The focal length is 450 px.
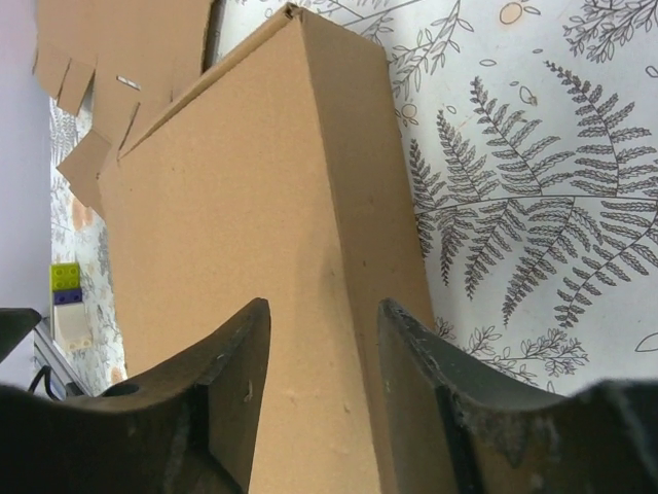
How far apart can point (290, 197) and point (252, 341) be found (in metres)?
0.08

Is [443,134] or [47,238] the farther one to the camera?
[47,238]

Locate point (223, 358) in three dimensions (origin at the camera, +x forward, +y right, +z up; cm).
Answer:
(9.0, -2.1, -2.3)

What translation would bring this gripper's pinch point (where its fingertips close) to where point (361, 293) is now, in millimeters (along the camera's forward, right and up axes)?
(17, 14, 3)

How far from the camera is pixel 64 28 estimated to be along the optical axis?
52.9 centimetres

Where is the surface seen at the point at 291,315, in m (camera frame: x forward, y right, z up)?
(0.182, -0.015, -0.028)

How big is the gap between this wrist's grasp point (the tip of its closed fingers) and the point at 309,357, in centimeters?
3.6

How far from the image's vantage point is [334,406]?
0.17 m

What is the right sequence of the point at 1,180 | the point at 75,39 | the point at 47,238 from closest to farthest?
the point at 75,39, the point at 1,180, the point at 47,238

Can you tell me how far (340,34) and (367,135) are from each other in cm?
4.4

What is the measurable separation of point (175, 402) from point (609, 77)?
169 millimetres

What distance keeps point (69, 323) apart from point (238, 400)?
0.55 metres

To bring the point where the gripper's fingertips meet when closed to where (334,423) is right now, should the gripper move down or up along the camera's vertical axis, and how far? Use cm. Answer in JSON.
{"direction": "down", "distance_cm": 4.7}

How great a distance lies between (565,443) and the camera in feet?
0.12

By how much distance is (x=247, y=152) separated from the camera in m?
0.20

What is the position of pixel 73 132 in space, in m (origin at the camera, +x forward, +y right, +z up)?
(0.540, -0.314, 0.141)

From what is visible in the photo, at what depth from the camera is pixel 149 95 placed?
0.39 meters

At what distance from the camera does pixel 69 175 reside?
1.503 ft

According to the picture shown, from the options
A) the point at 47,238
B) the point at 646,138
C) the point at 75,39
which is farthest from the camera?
the point at 47,238

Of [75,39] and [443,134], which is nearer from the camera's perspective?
[443,134]

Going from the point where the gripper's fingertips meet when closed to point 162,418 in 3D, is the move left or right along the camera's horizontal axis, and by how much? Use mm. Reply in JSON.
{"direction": "left", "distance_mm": 17}

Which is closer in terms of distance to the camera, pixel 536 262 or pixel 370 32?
pixel 536 262

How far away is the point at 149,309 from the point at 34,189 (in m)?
0.57

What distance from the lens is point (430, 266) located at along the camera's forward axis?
0.677 ft

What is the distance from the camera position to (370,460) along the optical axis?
0.514 ft

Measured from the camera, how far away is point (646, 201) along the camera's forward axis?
0.485ft

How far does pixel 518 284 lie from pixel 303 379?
9.4cm
